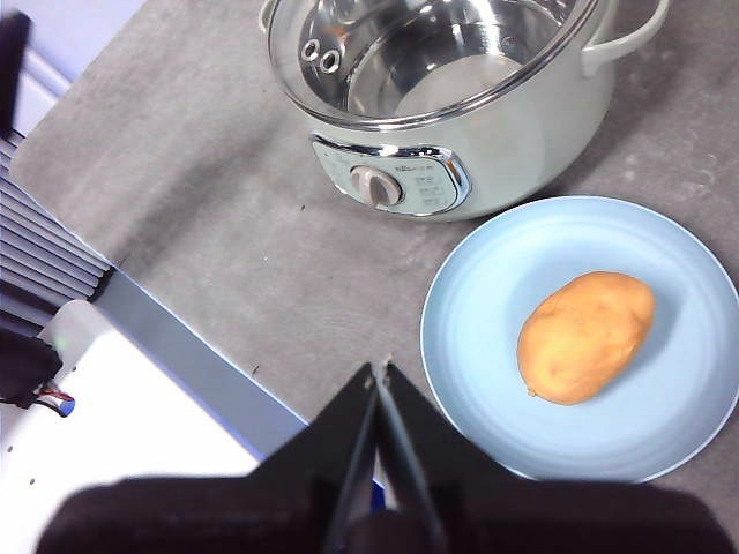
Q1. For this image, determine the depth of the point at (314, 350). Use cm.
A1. ~43.0 centimetres

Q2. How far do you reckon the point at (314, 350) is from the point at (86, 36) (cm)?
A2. ~119.9 centimetres

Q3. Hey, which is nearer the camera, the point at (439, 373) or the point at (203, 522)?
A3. the point at (203, 522)

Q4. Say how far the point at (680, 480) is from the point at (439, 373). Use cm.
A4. ~15.8 centimetres

